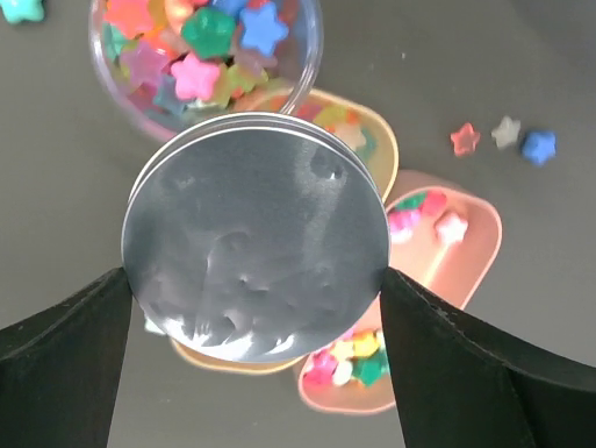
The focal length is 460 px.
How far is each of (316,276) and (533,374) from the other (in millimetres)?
80

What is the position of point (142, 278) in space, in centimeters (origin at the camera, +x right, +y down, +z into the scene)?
(-5.0, 1.7, 14.3)

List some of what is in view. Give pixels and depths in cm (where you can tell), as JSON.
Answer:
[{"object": "round silver lid", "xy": [257, 235], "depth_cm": 14.0}, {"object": "clear round jar", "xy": [206, 30]}]

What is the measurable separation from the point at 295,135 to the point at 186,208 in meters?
0.039

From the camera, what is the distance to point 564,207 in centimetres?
37.9

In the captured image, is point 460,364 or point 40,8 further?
point 40,8

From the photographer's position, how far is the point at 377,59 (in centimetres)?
28.1

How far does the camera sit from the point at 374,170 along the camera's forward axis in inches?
11.18

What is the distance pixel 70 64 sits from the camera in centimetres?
23.4

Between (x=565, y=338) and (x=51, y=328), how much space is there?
1.607 ft

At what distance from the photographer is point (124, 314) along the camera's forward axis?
0.135 metres

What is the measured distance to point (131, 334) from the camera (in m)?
0.322

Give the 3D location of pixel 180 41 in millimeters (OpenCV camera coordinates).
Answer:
(-54, -83, 204)

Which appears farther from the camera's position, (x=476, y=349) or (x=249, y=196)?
(x=249, y=196)

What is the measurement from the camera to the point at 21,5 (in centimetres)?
20.9

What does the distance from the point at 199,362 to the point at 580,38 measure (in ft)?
1.125

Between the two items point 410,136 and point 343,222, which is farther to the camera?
point 410,136

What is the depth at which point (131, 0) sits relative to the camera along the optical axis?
0.642 ft
